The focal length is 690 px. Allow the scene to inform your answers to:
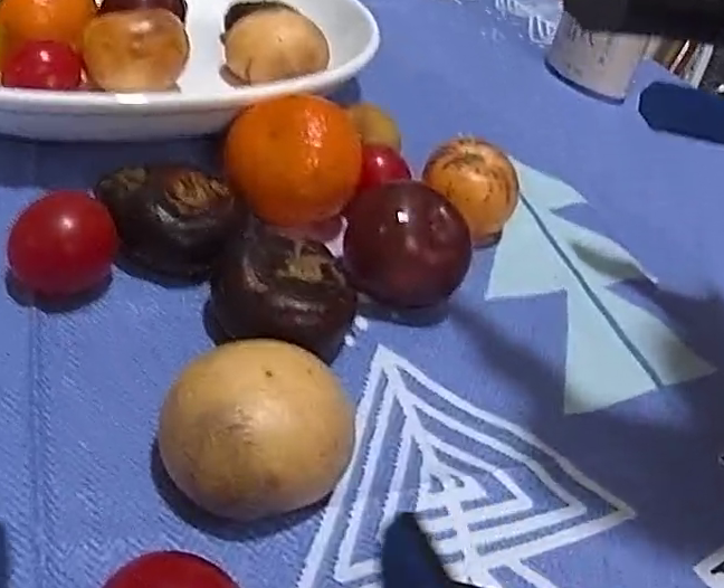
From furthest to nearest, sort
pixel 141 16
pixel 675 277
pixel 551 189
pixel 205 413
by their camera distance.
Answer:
pixel 551 189
pixel 675 277
pixel 141 16
pixel 205 413

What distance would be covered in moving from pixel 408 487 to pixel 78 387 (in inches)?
3.46

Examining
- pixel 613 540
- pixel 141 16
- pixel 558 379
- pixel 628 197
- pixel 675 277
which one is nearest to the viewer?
pixel 613 540

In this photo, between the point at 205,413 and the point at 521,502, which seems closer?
the point at 205,413

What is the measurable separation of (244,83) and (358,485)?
7.53 inches

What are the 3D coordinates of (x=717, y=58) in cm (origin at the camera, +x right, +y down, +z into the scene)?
(75.1, -47.8, 121.6)

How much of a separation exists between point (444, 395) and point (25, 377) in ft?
0.383

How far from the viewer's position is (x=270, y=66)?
27.5 centimetres

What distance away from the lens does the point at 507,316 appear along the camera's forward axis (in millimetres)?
234

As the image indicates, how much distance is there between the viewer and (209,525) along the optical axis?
0.146 meters

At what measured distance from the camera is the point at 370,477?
16.9cm

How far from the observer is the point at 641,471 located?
197 millimetres

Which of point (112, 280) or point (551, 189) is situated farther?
point (551, 189)

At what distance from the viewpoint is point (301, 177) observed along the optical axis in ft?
0.699

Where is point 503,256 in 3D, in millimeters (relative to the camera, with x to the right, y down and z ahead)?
(55, -15, 262)

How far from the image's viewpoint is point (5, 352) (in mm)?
163

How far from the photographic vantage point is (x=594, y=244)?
29.2 cm

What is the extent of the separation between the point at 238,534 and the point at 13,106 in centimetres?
15.1

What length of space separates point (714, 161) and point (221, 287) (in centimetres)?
39.7

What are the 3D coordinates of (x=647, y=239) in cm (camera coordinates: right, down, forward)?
(14.0, -2.8, 31.2)

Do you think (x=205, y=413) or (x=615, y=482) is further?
(x=615, y=482)

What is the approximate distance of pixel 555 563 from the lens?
164mm

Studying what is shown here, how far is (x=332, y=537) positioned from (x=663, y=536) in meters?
0.101
